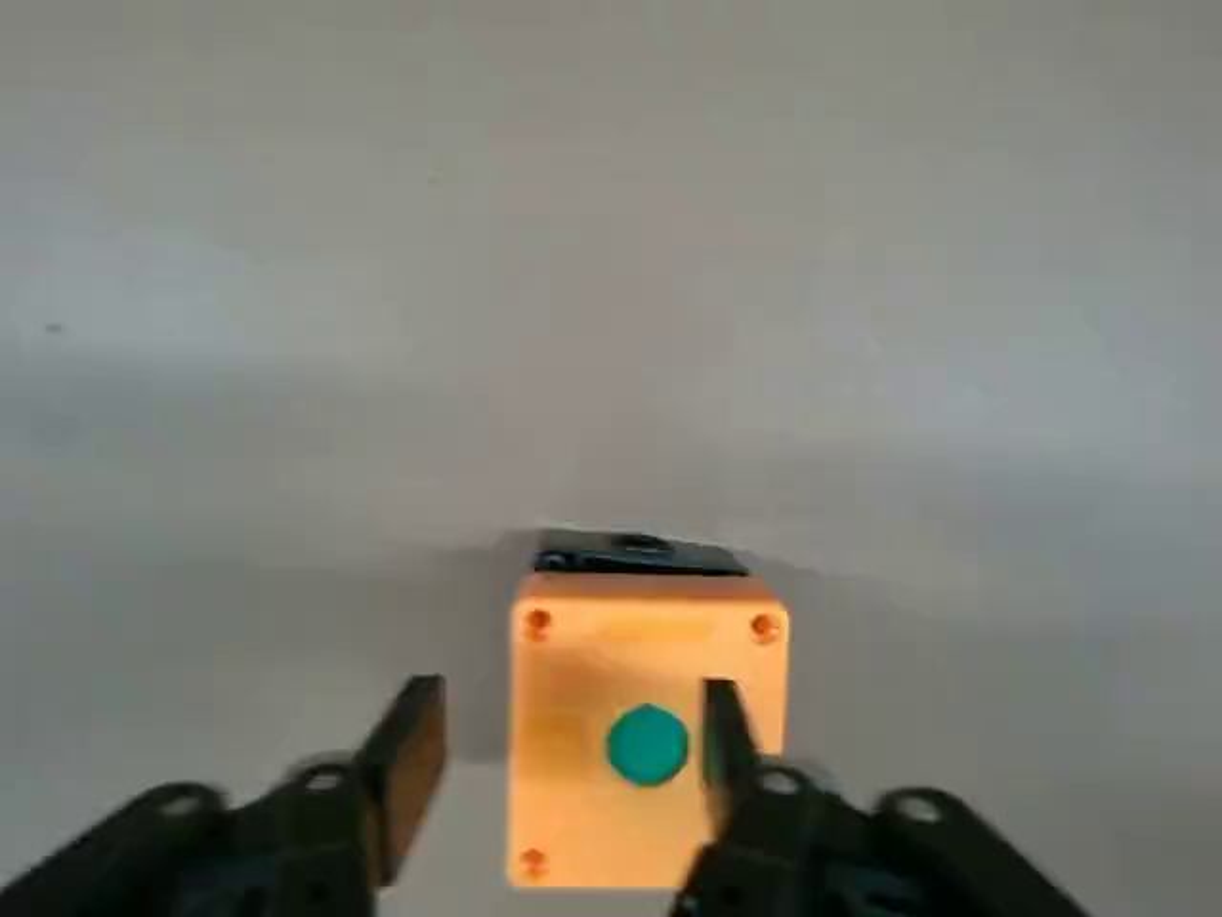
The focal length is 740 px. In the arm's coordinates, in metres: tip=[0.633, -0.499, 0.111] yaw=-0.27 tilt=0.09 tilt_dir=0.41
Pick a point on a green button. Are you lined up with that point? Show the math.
Green button: at (646, 740)
Where the gripper would land: (575, 661)
Error right in the image ≈ 0.018 m
Error up in the image ≈ -0.020 m
Image right, in the arm's axes = (cos(yaw), sin(yaw)) = (cos(-0.27), sin(-0.27)) = (0.964, -0.267)
Image up, in the arm's axes = (-sin(yaw), cos(yaw)) = (0.267, 0.964)
Move = error right × image right + error up × image up = 0.018 × (0.964, -0.267) + (-0.020) × (0.267, 0.964) = (0.012, -0.024) m
Target = tip + move = (0.633, -0.499) + (0.012, -0.024) = (0.645, -0.523) m
Length of the move = √(0.012² + (-0.024)²) = 0.027 m
Lined up (within 0.02 m)? 0.027 ≥ 0.02, so no
